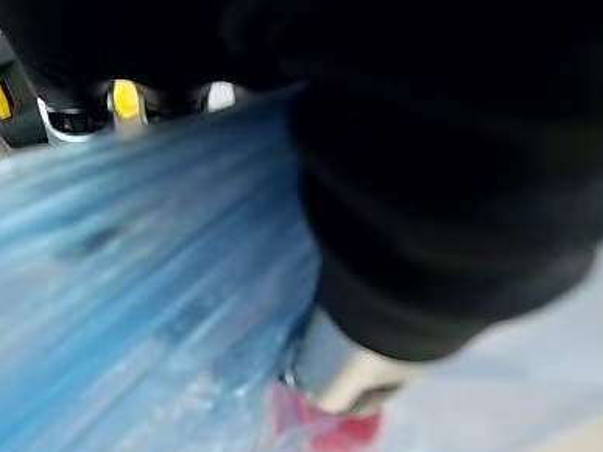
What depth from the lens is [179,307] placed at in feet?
0.309

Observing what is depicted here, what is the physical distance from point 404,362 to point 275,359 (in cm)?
3.7

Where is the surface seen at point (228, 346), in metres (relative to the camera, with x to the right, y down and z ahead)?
(-0.016, 0.026, 0.100)

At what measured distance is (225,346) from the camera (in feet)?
0.328

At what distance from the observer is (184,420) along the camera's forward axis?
3.94 inches

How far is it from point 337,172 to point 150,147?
51mm

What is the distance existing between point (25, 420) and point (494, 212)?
0.270ft

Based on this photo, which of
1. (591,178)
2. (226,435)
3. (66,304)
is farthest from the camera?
(226,435)

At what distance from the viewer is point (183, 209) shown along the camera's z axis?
0.314ft

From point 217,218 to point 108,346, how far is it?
0.107 feet

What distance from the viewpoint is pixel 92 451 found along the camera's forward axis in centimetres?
8.9

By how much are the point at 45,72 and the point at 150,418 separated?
0.236 feet

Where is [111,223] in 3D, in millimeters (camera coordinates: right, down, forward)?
(-36, 0, 91)

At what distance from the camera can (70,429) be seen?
0.278ft

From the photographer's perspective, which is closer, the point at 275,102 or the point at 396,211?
the point at 396,211

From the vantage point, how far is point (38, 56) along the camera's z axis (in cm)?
9.2

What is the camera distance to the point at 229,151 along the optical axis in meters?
0.101

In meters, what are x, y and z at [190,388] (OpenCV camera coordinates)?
(-0.024, 0.035, 0.098)

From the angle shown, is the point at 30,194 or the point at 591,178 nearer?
the point at 591,178

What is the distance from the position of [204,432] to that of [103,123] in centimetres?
8.2

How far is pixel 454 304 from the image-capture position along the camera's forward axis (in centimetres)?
6.5

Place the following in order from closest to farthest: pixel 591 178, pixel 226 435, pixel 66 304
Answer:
pixel 591 178
pixel 66 304
pixel 226 435
